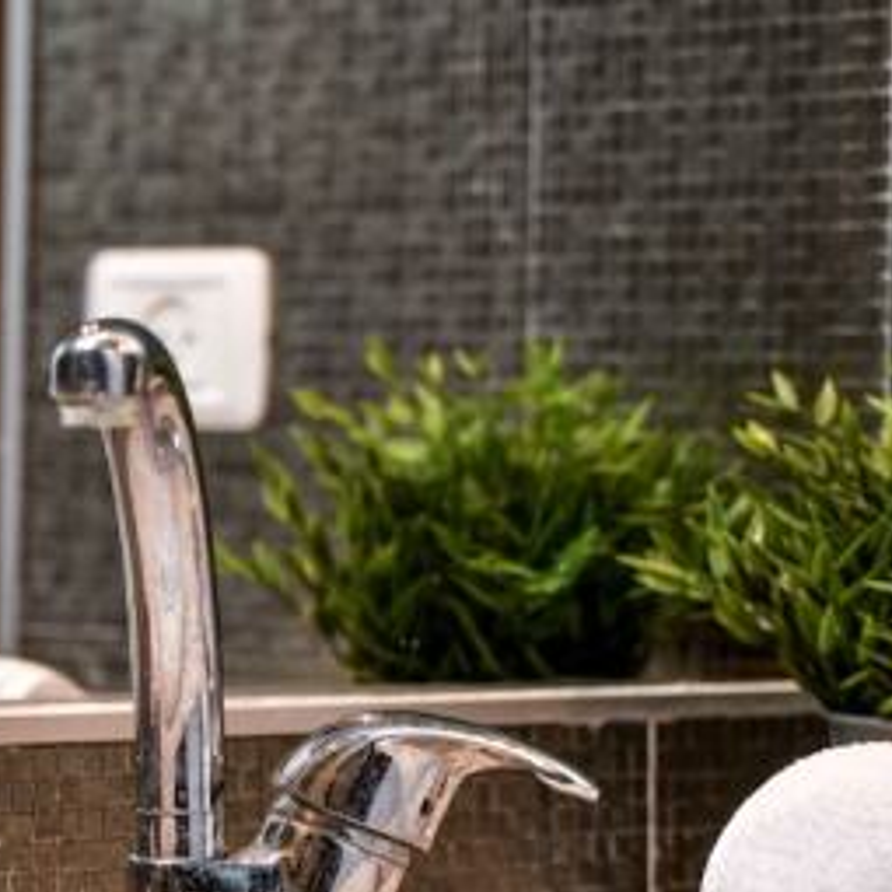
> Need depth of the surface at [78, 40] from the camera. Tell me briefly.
I'd say 1.89 meters.
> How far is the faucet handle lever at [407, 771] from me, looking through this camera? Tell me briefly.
I'd say 1.67 meters.
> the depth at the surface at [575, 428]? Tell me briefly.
The surface at [575, 428] sits about 1.98 meters away.
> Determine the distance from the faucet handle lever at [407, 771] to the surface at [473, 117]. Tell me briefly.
My estimate is 0.41 meters.
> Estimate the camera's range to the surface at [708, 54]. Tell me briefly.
About 2.02 meters.
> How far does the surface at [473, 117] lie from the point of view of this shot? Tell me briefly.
Somewhere near 2.01 meters.
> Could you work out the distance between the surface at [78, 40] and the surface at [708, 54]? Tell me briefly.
Roughly 0.25 meters in a straight line.
